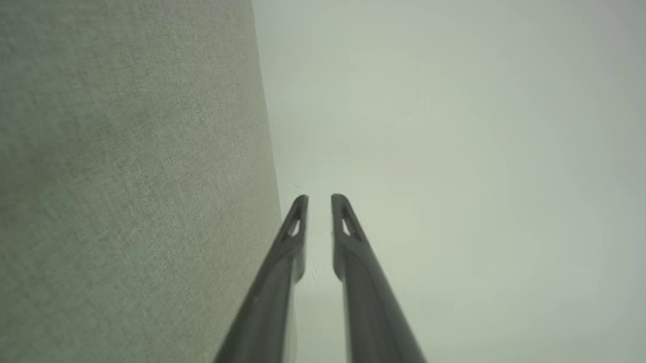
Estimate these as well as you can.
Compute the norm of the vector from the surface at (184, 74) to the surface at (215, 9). 11.2 cm
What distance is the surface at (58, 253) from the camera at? 11.2 cm
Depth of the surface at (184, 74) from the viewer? 20.9 cm
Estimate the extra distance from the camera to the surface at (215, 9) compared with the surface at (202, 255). 4.2 cm
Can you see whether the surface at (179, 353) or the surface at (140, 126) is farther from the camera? the surface at (179, 353)
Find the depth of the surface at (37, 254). 10.3 cm
